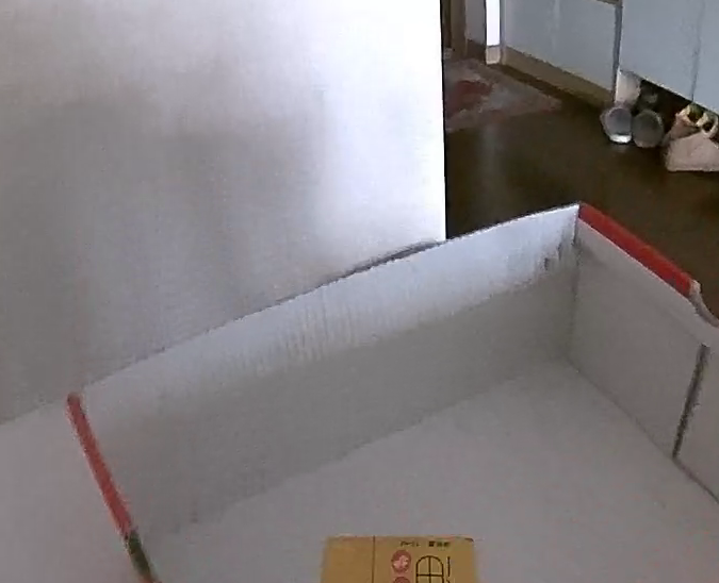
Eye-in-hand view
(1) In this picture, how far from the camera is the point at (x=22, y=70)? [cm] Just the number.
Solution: 97
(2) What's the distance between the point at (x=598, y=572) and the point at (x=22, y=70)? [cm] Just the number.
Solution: 95
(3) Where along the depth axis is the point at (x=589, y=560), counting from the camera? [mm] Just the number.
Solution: 359
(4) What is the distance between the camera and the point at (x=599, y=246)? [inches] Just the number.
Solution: 16
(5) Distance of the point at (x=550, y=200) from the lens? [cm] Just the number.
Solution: 220
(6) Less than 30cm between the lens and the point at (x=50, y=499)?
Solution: no
